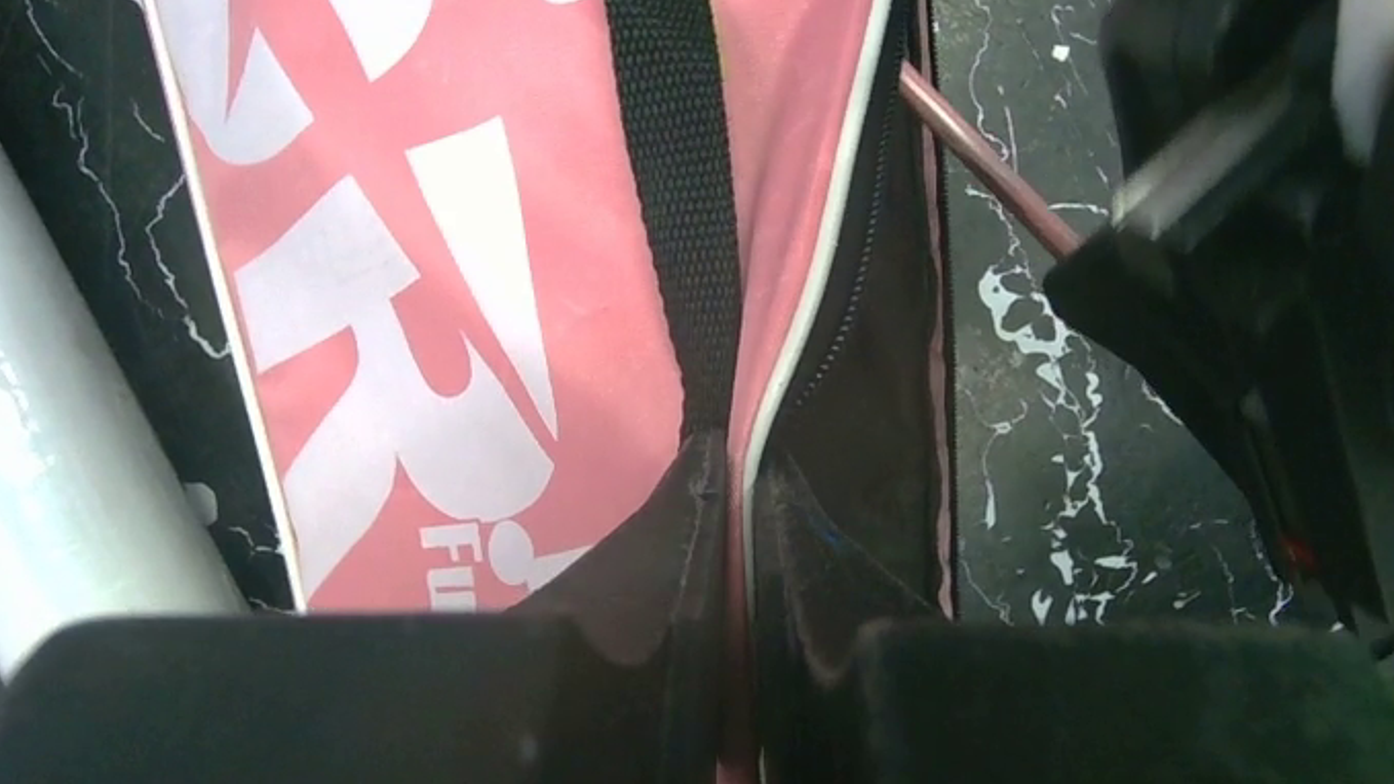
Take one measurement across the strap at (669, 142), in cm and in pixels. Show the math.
True size: about 1.8 cm
Edge pixels: (628, 148), (728, 134)
Size in the image = sqrt((728 - 628)^2 + (148 - 134)^2) = 101 px
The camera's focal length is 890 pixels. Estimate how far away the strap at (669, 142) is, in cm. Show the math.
Distance = focal length * true size / size in the image = 890 * 1.8 / 101 = 15.9 cm
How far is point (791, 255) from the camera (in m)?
0.136
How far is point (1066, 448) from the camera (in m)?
0.342
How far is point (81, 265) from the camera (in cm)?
30.8
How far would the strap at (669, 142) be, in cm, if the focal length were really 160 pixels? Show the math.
Distance = focal length * true size / size in the image = 160 * 1.8 / 101 = 2.9 cm
